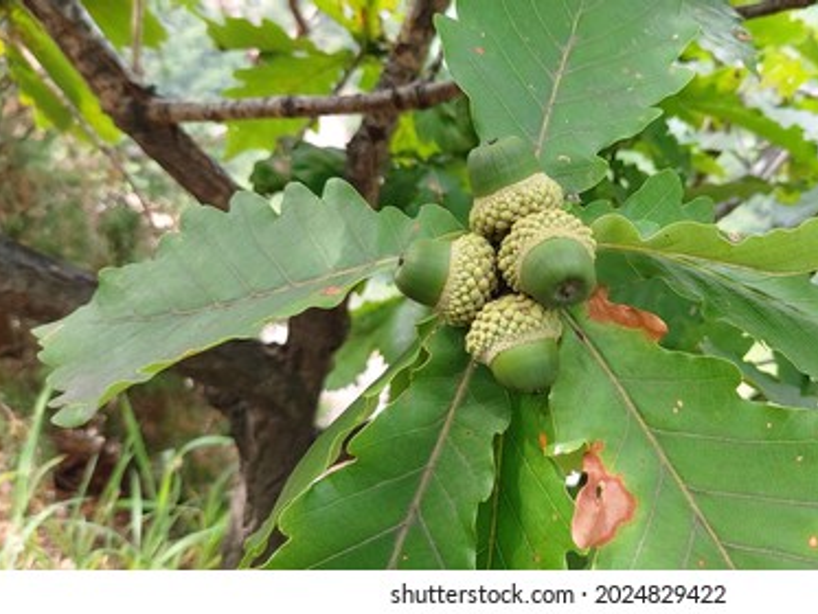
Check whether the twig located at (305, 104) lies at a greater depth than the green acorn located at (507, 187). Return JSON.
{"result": true}
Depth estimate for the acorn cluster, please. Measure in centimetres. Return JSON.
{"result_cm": 33.4}
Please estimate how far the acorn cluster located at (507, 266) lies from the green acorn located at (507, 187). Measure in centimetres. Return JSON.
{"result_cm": 1.7}
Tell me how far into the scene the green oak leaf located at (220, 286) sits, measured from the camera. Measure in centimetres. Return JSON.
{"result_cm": 33.0}
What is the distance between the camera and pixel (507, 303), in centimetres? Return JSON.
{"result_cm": 33.0}
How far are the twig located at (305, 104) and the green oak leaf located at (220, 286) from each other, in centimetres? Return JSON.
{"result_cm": 17.5}
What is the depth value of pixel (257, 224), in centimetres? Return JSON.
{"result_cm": 33.8}
